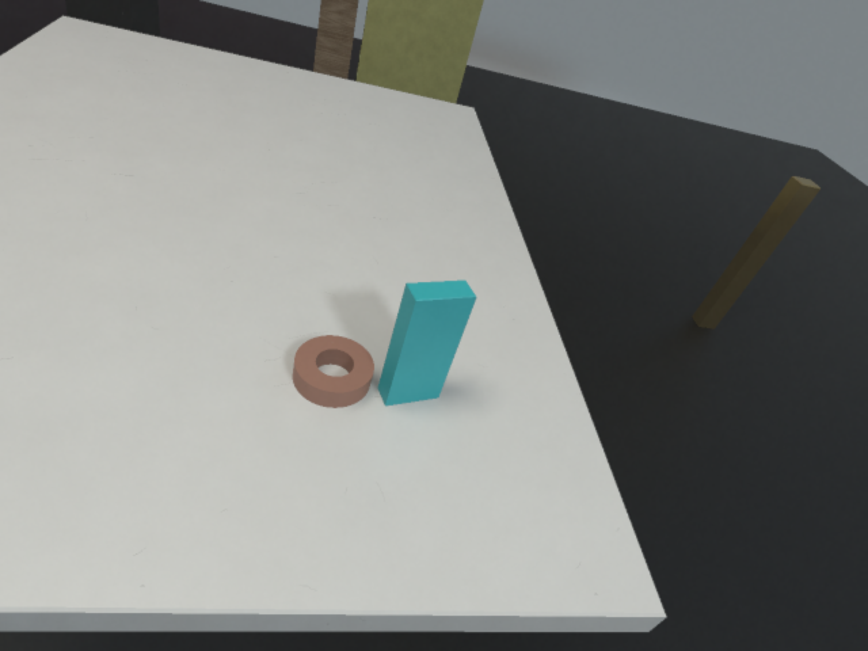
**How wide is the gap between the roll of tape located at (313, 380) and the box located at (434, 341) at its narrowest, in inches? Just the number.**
0.3

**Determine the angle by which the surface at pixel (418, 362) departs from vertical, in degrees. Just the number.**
0

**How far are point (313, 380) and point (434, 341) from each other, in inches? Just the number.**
4.0

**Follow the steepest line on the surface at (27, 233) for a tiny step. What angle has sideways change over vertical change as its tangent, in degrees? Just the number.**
90

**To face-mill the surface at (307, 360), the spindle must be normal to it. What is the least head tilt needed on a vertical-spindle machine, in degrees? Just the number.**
0

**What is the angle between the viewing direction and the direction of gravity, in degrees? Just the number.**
51

